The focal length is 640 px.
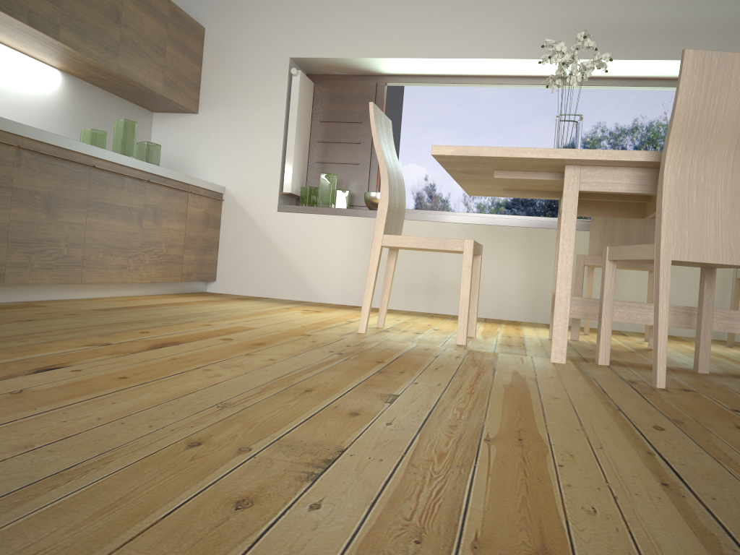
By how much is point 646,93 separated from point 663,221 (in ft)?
9.98

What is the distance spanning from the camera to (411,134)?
4964 mm

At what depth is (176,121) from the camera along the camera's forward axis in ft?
16.2

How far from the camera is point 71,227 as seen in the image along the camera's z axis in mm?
3201

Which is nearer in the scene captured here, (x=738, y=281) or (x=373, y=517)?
(x=373, y=517)

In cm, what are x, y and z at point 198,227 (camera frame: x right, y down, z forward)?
(-120, -21, 448)

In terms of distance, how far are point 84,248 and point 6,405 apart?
2346mm

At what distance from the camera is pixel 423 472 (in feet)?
3.11

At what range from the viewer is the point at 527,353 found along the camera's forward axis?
255 cm

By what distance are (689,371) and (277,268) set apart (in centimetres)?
301

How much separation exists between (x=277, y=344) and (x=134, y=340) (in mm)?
471

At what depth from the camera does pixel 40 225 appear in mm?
2990

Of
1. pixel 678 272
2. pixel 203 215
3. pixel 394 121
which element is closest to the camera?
pixel 678 272

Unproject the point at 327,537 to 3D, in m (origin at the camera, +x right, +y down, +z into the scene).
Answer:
(-0.05, 0.30, 0.70)

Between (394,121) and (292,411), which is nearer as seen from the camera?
(292,411)

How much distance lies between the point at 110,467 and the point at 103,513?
160 mm

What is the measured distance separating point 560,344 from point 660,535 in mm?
1566

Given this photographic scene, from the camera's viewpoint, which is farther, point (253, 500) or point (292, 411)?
point (292, 411)

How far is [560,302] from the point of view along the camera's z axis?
7.59 feet

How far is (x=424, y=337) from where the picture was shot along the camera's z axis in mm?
2845

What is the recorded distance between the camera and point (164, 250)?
408 cm

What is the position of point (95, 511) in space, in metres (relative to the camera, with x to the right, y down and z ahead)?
(-0.31, 0.28, 0.72)

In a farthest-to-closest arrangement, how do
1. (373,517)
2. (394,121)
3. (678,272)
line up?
(394,121) → (678,272) → (373,517)
